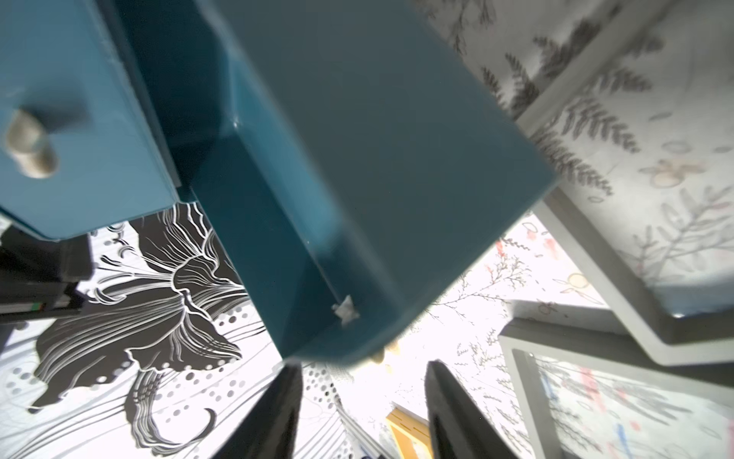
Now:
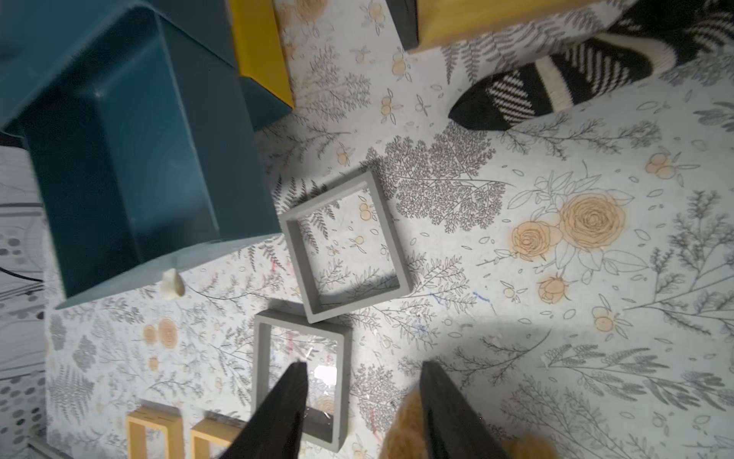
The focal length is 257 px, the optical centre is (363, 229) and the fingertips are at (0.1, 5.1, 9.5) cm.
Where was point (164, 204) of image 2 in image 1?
[322, 208]
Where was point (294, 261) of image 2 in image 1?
[555, 227]
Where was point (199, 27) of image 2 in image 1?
out of view
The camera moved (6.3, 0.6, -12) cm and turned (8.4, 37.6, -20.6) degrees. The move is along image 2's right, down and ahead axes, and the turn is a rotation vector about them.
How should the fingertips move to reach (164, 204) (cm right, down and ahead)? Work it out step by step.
Match in image 1: (322, 208)
Lens distortion: small
Without the rotation = (322, 208) rotated by (-8.4, -37.6, 20.6) degrees = (106, 188)
Shift in x = 106 - 164 = -58 px
Pixels from centre = 106 - 363 = -257 px
Depth = (focal length * move right - pixels from centre * move ahead) / shift = (257 * 6.3 - (-257) * (-12)) / (-58) = (1619.1 - 3084) / (-58) = -1464.9 / (-58) = 25.3 cm
Right of the camera ~ -19.7 cm
Down from the camera ~ -2.3 cm
From the fingertips = (right, down, depth) - fingertips = (-19.7, -2.3, 25.3) - (0.1, 5.1, 9.5) = (-19.8, -7.4, 15.8) cm
Between the fingers? no
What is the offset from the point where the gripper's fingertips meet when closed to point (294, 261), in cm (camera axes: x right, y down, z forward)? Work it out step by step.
Match in image 1: (555, 227)
Lens distortion: small
Without the rotation = (555, 227) rotated by (-8.4, -37.6, 20.6) degrees = (348, 291)
Shift in x = 348 - 294 = 54 px
Pixels from centre = 348 - 363 = -15 px
Depth = (focal length * move right - pixels from centre * move ahead) / shift = (257 * 6.3 - (-15) * (-12)) / 54 = (1619.1 - 180) / 54 = 1439.1 / 54 = 26.6 cm
Right of the camera ~ -7.1 cm
Down from the camera ~ 3.1 cm
From the fingertips = (right, down, depth) - fingertips = (-7.1, 3.1, 26.6) - (0.1, 5.1, 9.5) = (-7.2, -2.0, 17.1) cm
Between the fingers? no
